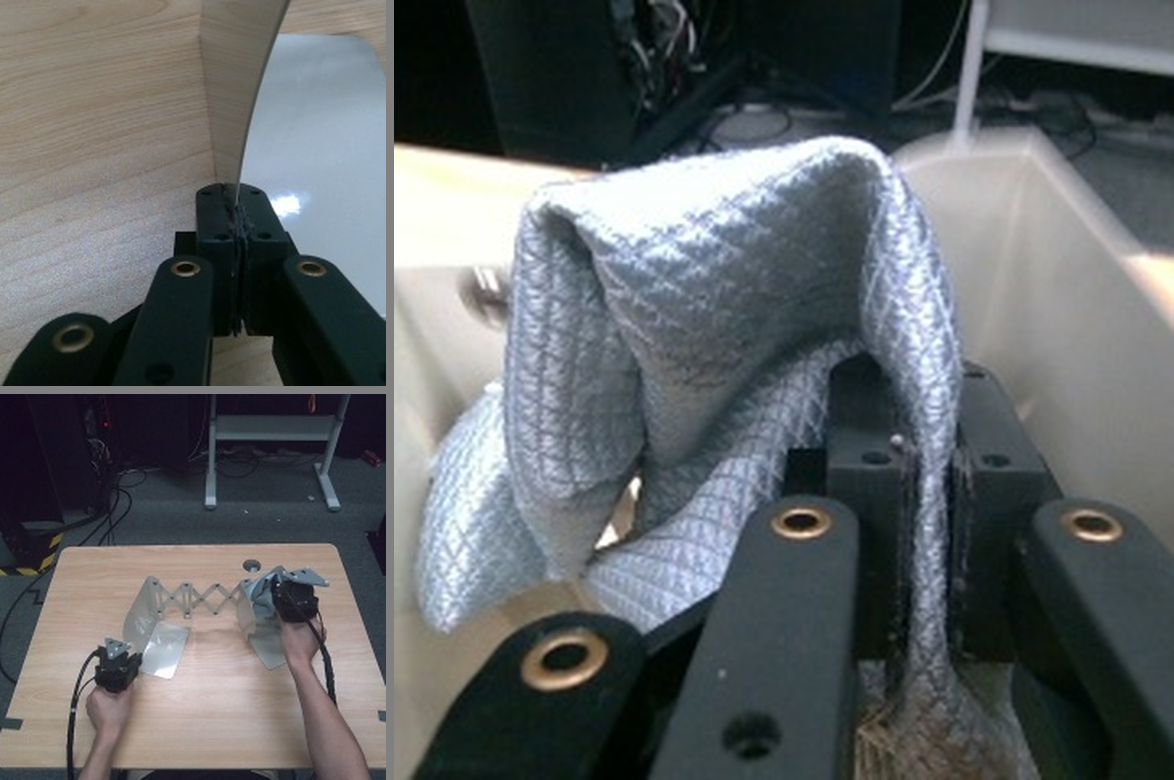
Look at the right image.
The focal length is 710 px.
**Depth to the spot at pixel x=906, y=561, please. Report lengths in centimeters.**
8 cm.

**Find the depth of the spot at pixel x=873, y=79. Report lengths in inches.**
60 in.

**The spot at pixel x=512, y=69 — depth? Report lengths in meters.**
1.29 m.

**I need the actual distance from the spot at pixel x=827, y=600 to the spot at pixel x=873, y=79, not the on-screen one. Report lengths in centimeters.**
163 cm.

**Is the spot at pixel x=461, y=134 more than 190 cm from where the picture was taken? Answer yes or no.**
No.

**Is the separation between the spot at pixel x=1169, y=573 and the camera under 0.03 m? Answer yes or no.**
No.

